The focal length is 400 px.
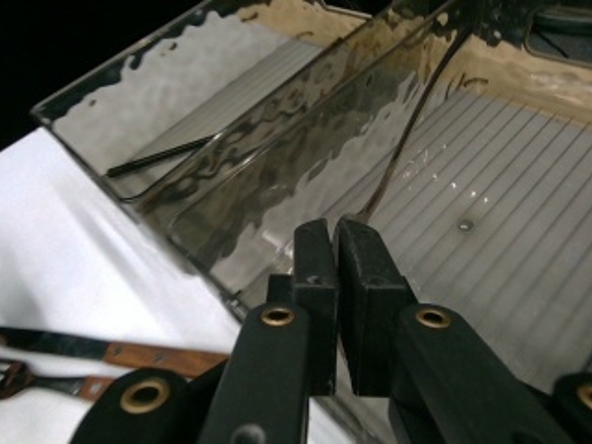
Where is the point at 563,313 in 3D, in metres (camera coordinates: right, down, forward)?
(0.128, 0.044, 0.192)

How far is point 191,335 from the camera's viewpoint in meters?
0.230

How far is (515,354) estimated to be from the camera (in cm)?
18.6

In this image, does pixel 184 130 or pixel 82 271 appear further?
pixel 184 130

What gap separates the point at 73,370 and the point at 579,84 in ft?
1.181

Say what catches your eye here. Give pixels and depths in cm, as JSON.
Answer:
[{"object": "thin metal utensil handle", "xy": [404, 139], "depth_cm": 28.6}]

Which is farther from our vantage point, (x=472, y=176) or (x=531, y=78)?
(x=531, y=78)

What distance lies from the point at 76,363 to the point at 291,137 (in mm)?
181

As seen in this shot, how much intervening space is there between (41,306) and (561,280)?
0.314 meters

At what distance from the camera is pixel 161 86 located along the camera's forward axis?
0.338 metres

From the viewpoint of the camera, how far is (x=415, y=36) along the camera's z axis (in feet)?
0.777

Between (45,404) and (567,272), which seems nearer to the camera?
(567,272)

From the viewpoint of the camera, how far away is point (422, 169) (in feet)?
0.873

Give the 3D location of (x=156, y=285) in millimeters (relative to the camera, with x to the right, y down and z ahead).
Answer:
(-90, 41, 258)

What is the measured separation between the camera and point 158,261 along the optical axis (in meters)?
0.269

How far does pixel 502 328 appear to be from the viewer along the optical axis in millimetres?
194

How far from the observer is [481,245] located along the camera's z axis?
0.732 ft

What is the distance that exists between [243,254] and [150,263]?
8.2 centimetres
